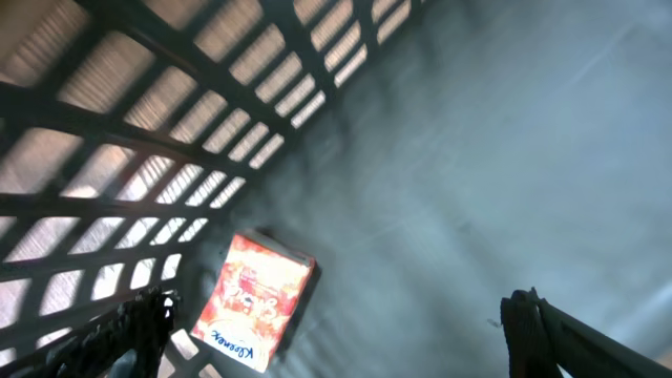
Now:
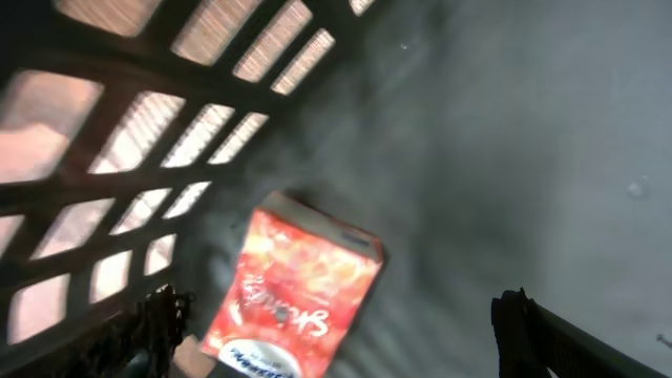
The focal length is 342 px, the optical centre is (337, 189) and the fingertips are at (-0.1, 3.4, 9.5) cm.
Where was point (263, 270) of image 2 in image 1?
[237, 272]
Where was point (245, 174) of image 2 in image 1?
[229, 217]
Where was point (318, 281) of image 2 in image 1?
[271, 278]
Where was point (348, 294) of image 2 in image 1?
[290, 288]
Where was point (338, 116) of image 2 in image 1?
[289, 181]
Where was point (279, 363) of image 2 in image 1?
[244, 339]
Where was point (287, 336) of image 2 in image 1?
[250, 318]
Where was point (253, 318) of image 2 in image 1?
[229, 305]
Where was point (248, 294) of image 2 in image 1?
[227, 289]
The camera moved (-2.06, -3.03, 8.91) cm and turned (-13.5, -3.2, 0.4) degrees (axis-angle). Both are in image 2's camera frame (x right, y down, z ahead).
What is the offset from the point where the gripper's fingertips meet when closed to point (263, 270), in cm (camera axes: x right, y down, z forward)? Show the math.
Same point in image 1: (237, 272)
Lens distortion: small
Without the rotation = (237, 272) rotated by (13.5, 3.2, -0.4) degrees = (260, 190)
Shift in y = 190 − 270 = -80 px
Pixels from centre = 190 − 189 = 1 px
Depth = (focal length × move down − pixels from centre × move ahead) / shift = (342 × (-3.03) − 1 × 8.91) / (-80) = (-1036.26 − 8.91) / (-80) = -1045.17 / (-80) = 13.1 cm
Right of the camera = (x − centre x) × depth / focal length = (263 − 337) × 13.1 / 342 = -2.8 cm
Down from the camera = (y − centre y) × depth / focal length = (270 − 189) × 13.1 / 342 = 3.1 cm
From the fingertips = (right, down, depth) − fingertips = (-2.8, 3.1, 13.1) − (-0.1, 3.4, 9.5) = (-2.7, -0.3, 3.6) cm
Between the fingers? no
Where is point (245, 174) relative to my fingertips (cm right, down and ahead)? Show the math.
Same point in image 1: (229, 217)
Lens distortion: small
Without the rotation = (229, 217) rotated by (13.5, 3.2, -0.4) degrees = (249, 137)
Shift in y = 137 − 174 = -37 px
Pixels from centre = 137 − 189 = -52 px
Depth = (focal length × move down − pixels from centre × move ahead) / shift = (342 × (-3.03) − (-52) × 8.91) / (-37) = (-1036.26 − (-463.32)) / (-37) = -572.94 / (-37) = 15.5 cm
Right of the camera = (x − centre x) × depth / focal length = (245 − 337) × 15.5 / 342 = -4.2 cm
Down from the camera = (y − centre y) × depth / focal length = (174 − 189) × 15.5 / 342 = -0.7 cm
From the fingertips = (right, down, depth) − fingertips = (-4.2, -0.7, 15.5) − (-0.1, 3.4, 9.5) = (-4.1, -4.1, 6.0) cm
Between the fingers? no
